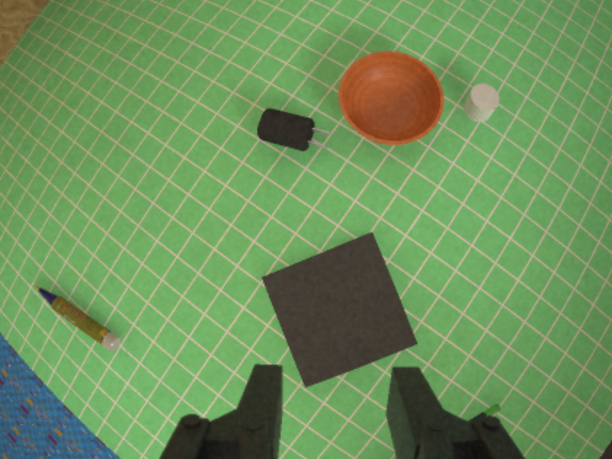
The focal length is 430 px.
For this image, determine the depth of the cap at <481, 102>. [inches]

approximately 13.6 in

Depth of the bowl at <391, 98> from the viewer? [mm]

approximately 380 mm

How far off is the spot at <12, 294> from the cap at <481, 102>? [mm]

approximately 526 mm

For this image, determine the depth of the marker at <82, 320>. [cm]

approximately 37.2 cm

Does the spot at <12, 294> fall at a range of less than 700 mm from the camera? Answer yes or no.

yes

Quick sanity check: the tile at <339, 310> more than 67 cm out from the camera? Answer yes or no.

no

